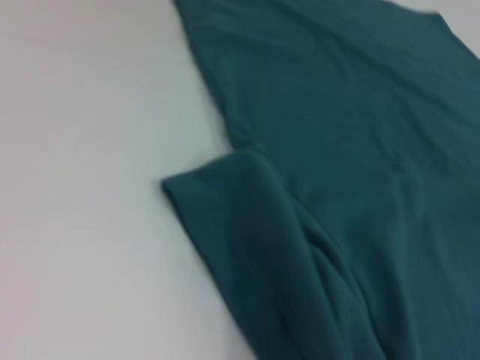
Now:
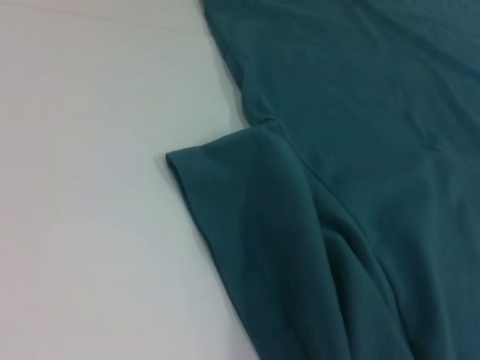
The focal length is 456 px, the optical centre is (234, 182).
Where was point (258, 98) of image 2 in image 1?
[240, 124]
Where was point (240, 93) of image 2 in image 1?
[224, 119]
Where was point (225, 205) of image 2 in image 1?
[214, 223]
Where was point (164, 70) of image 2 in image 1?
[154, 99]
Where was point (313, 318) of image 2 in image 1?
[296, 324]
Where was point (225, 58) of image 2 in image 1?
[209, 87]
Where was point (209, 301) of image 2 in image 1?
[203, 310]
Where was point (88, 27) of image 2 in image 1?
[83, 58]
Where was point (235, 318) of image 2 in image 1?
[226, 325]
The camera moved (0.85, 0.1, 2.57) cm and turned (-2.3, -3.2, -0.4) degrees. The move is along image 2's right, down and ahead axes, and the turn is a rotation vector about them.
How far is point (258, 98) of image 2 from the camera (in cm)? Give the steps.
In image 1: (240, 124)
Lens distortion: small
Corrected for the turn = (240, 124) rotated by (2.3, 3.2, 0.4) degrees = (266, 105)
Parallax in x = 266 - 258 = 8 px, too small to triangulate
Estimated depth ~ 33.3 cm
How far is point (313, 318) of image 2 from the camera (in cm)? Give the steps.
In image 1: (296, 324)
Lens distortion: small
Corrected for the turn = (296, 324) rotated by (2.3, 3.2, 0.4) degrees = (320, 306)
Parallax in y = 306 - 318 = -12 px
Pixels from centre = 306 - 182 = 124 px
Depth = (focal length * move down - pixels from centre * move ahead) / parallax = (456 * 0.1 - 124 * 2.57) / (-12) = (45.6 - 318.68) / (-12) = -273.08 / (-12) = 22.8 cm
